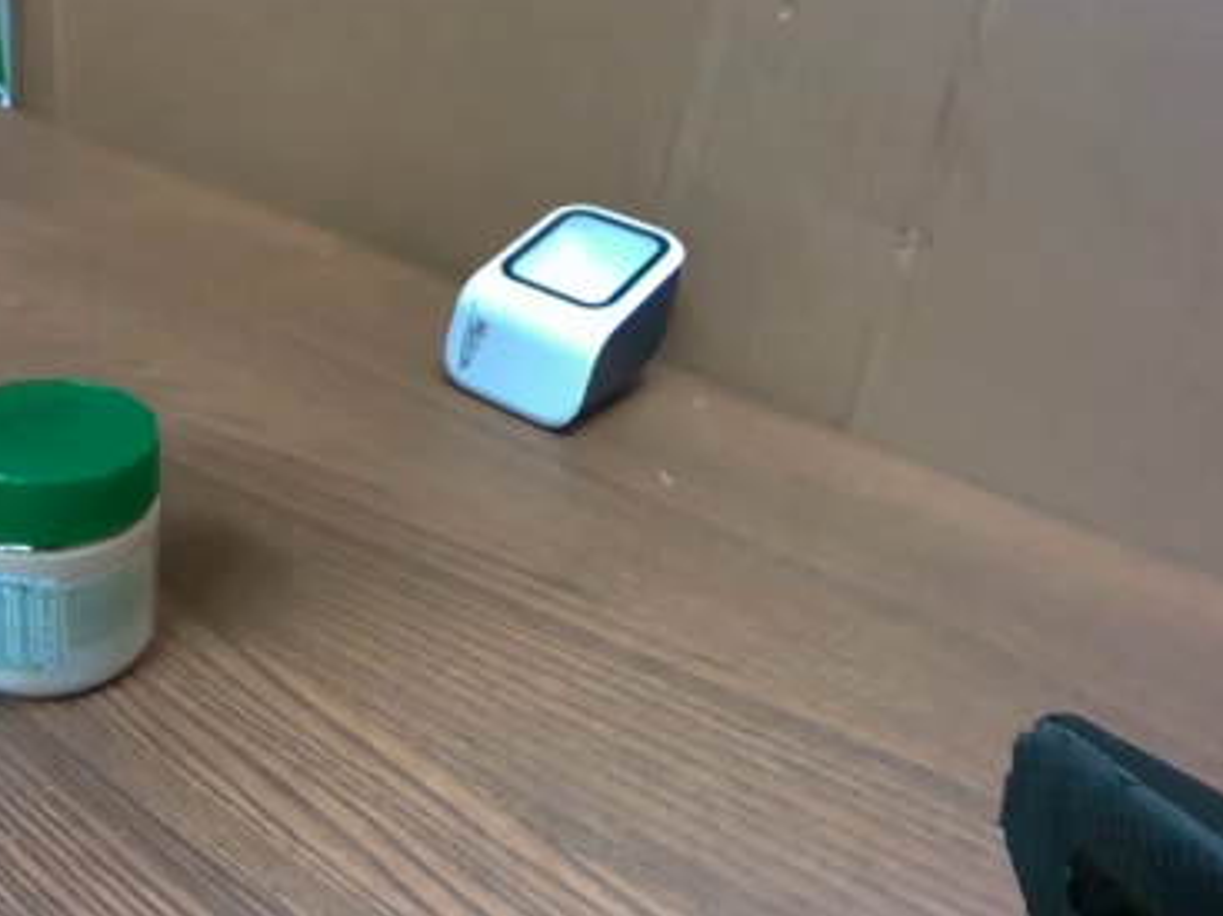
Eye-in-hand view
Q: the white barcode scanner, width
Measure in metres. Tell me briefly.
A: Measured across, the white barcode scanner comes to 0.109 meters.
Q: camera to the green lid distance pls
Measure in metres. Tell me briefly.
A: The z-distance from the camera to the green lid is 0.330 meters.
